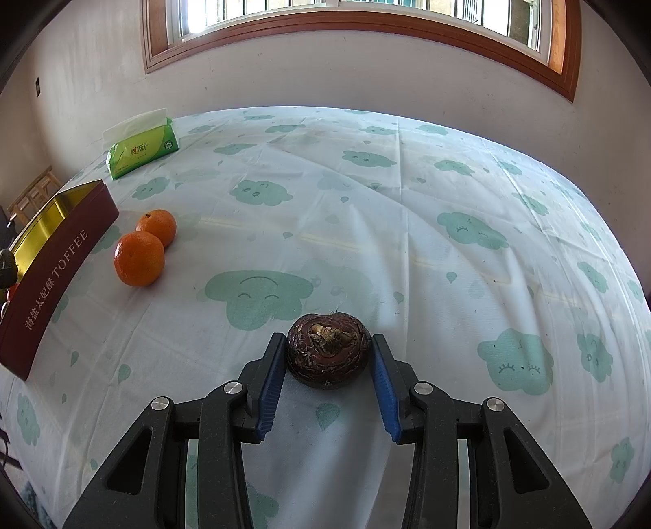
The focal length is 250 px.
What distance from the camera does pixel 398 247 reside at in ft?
0.574

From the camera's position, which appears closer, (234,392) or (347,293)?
(234,392)

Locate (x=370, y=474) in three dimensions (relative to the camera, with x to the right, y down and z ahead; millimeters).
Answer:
(20, 89, 85)

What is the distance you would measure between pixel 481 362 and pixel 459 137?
17.47 inches

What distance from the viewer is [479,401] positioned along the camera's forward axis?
10.3cm

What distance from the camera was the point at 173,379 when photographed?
111 millimetres

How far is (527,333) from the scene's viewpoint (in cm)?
12.5

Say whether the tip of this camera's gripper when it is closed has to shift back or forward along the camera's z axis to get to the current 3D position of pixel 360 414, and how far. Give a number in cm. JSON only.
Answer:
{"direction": "back", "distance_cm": 2.5}

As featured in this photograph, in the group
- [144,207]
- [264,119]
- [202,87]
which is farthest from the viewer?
[202,87]

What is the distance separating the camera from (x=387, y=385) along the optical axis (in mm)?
80

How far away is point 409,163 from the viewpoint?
27.1 cm

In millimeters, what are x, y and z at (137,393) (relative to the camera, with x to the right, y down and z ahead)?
(-110, 68, 102)

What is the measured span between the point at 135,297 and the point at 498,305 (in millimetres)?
258

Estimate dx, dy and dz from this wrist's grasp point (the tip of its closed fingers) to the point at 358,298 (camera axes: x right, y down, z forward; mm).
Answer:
(18, -23, 18)

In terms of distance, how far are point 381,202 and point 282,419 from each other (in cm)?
18.6

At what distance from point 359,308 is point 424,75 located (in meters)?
0.705

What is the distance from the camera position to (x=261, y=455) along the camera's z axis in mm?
91

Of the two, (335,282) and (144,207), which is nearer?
(335,282)

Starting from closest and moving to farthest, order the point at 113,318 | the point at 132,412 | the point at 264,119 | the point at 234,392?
the point at 234,392 → the point at 132,412 → the point at 113,318 → the point at 264,119

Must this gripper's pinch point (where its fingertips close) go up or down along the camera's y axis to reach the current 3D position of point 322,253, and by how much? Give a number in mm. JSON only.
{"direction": "up", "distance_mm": 52}

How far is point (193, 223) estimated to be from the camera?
196 millimetres

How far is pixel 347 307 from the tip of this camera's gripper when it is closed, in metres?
0.026

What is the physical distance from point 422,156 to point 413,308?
24.8cm

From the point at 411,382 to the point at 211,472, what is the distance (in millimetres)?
70

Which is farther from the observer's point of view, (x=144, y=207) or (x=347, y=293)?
(x=144, y=207)

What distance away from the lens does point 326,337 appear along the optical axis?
0.104 metres

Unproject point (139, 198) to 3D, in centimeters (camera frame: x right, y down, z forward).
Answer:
(-23.1, -9.6, 23.6)
